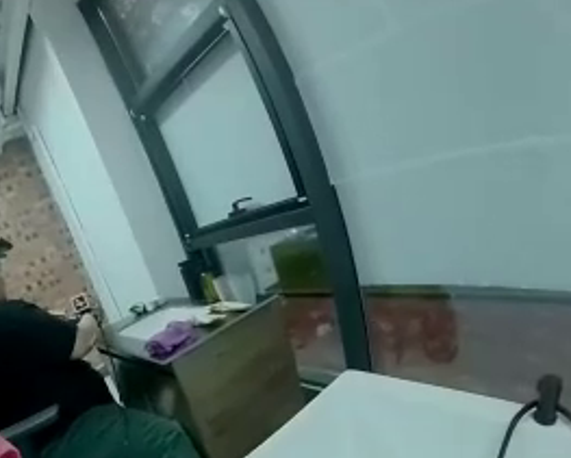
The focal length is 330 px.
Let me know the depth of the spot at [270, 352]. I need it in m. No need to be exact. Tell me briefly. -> The depth of the spot at [270, 352] is 1.1 m.
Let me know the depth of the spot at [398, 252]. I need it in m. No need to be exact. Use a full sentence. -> The distance between the camera and the spot at [398, 252] comes out to 1.2 m.
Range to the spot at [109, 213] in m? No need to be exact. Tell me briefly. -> The spot at [109, 213] is at a depth of 1.8 m.
